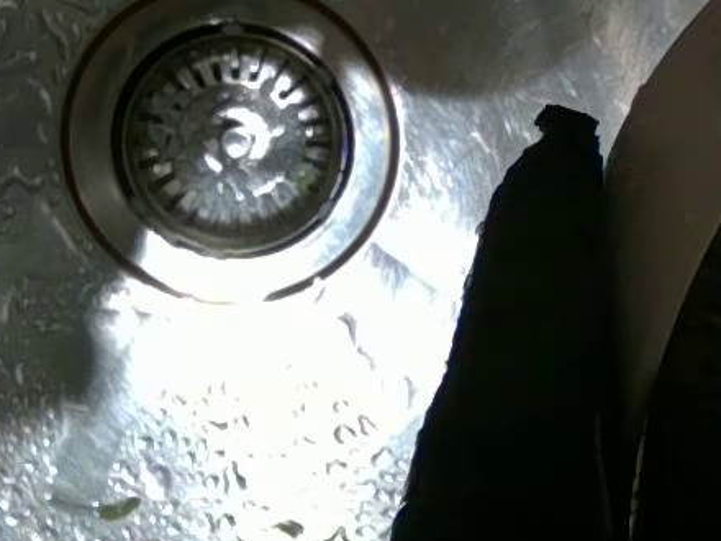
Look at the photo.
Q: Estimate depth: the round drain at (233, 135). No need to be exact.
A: I'd estimate 15 in.
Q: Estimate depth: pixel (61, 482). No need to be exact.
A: I'd estimate 16 in.
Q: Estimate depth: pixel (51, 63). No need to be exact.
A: I'd estimate 15 in.
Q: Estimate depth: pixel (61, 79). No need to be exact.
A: I'd estimate 15 in.
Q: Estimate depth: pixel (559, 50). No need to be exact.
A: I'd estimate 15 in.
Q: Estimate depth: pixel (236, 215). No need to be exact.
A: I'd estimate 16 in.
